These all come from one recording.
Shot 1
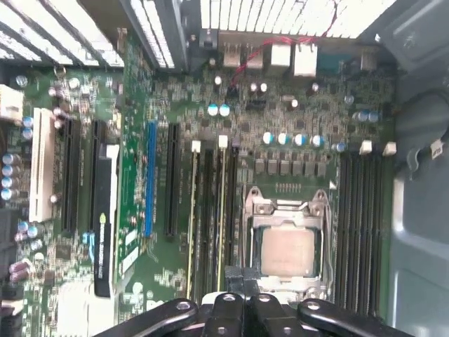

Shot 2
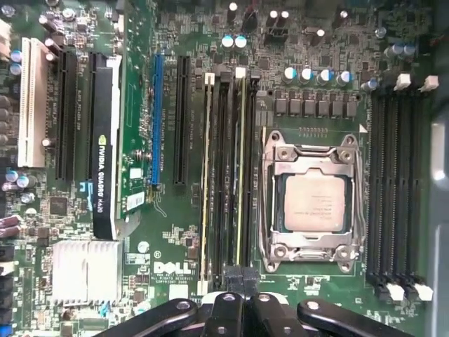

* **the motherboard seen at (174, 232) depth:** 7.9 in
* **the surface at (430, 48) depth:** 8.2 in
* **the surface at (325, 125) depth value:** 8.1 in
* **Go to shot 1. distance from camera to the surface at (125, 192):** 6.5 in
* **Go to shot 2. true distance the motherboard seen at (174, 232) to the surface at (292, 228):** 3.3 in
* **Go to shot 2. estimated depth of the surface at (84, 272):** 7.4 in
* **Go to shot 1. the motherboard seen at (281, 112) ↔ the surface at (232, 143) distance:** 2.1 in
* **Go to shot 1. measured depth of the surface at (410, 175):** 8.7 in
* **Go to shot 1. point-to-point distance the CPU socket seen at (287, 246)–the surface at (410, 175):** 4.5 in
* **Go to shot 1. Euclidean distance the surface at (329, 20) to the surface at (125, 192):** 6.6 in
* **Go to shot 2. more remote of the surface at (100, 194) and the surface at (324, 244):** The surface at (324, 244)
